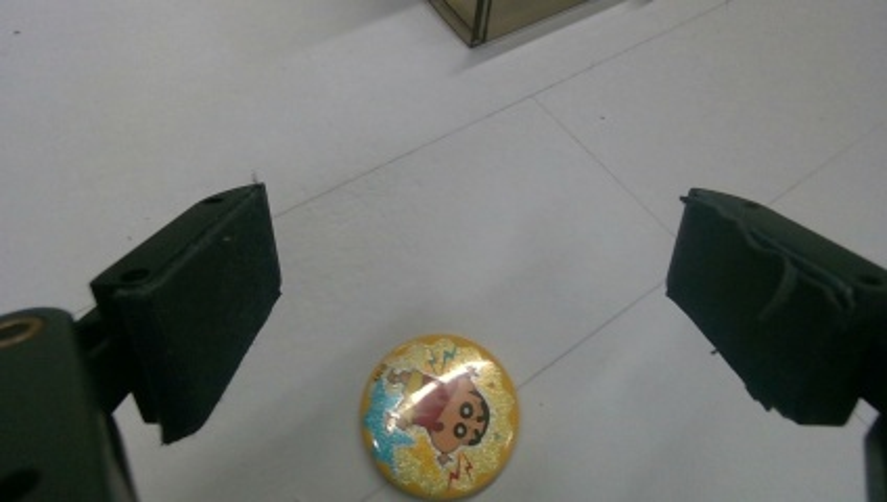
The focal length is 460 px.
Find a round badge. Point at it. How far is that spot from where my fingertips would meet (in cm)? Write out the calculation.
Where the fingertips would meet: pixel (463, 231), depth ≈ 10.8 cm
Round badge: pixel (438, 406), depth ≈ 12.7 cm
Ahead = object depth − fingertip depth = 12.7 − 10.8 = 1.9 cm
Right of the fingertips ≈ -0.6 cm
Down from the fingertips ≈ 4.8 cm
Straight-line distance = √(ahead² + right² + down²) = √(1.9² + (-0.6)² + 4.8²) = 5.2 cm
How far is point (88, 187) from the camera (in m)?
0.162
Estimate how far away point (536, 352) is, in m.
0.141
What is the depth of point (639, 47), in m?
0.213
